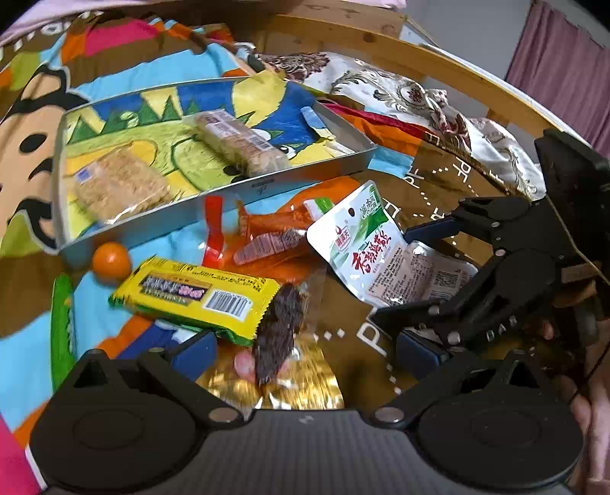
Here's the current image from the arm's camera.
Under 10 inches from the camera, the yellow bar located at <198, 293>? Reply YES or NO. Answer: YES.
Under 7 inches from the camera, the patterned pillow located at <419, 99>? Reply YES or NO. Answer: NO.
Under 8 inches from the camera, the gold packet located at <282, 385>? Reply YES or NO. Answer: YES.
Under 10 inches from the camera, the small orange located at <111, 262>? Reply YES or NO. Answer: YES.
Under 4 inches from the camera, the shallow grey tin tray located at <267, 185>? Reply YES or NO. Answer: NO.
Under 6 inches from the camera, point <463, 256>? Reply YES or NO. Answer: NO.
